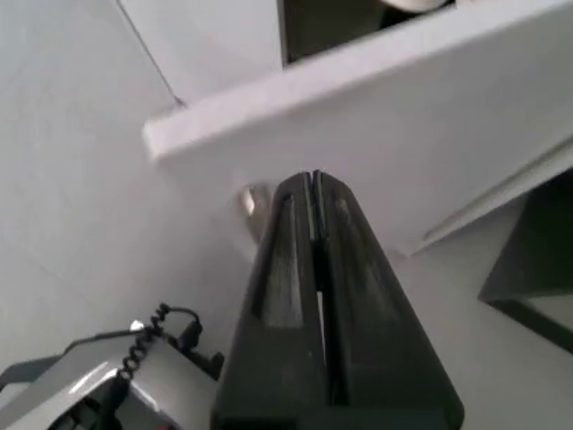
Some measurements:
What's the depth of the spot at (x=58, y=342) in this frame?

approx. 973mm

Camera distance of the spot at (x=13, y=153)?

approx. 1037mm

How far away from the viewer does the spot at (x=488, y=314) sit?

approx. 859mm

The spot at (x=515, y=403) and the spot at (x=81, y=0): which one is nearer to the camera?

the spot at (x=515, y=403)

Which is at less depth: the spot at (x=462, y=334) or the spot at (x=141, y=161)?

the spot at (x=462, y=334)

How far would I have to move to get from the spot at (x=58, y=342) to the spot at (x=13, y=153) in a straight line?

approx. 448mm

